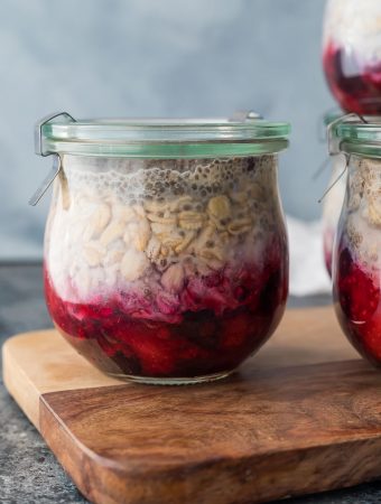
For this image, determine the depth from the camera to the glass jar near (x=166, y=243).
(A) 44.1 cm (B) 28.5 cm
A
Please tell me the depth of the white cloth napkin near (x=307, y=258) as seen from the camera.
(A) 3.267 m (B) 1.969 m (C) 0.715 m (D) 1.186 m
C
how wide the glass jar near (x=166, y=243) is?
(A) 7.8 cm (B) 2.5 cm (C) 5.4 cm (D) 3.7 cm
A
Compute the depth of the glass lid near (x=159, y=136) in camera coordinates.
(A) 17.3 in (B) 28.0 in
A
